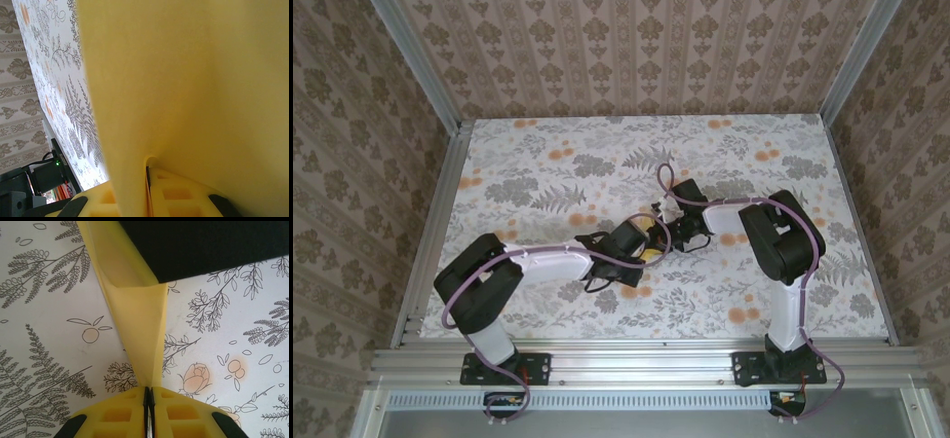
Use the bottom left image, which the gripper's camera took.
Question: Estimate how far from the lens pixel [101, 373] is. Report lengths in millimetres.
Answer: Depth: 94 millimetres.

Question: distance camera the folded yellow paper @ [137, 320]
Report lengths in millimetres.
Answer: It's roughly 95 millimetres from the lens.

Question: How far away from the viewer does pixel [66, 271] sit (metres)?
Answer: That's 0.088 metres.

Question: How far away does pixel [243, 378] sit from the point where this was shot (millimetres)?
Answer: Estimated at 110 millimetres.

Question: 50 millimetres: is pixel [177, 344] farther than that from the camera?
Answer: yes

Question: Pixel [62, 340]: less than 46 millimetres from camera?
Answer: no

